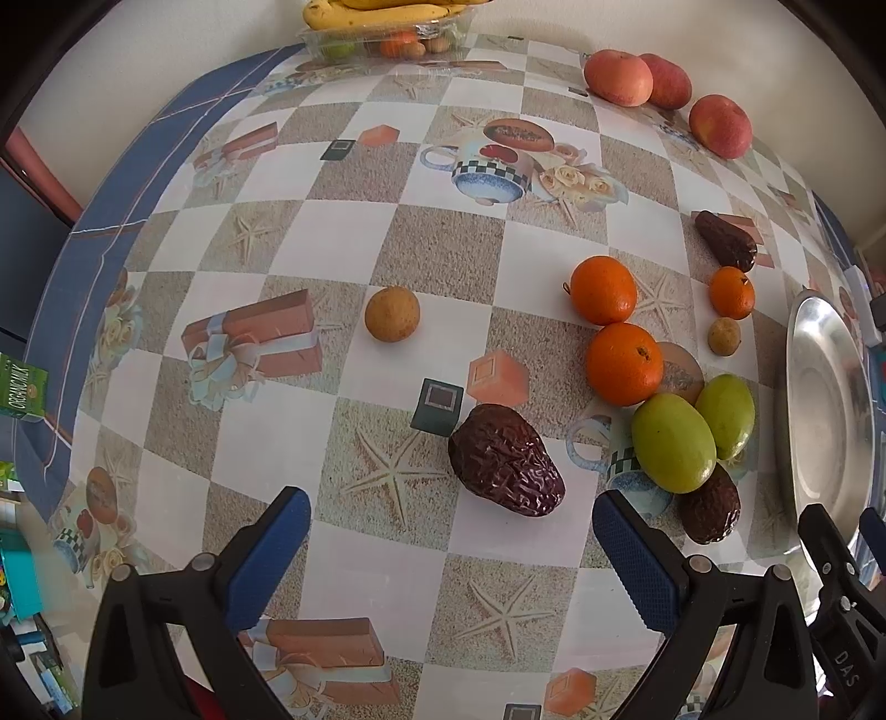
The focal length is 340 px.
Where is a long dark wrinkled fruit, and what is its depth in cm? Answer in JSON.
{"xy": [499, 458], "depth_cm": 12.3}
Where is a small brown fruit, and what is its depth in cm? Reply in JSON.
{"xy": [724, 336], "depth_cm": 15.2}
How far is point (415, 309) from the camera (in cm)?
15.1
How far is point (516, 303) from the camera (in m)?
0.169
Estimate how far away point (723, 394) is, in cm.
13.3
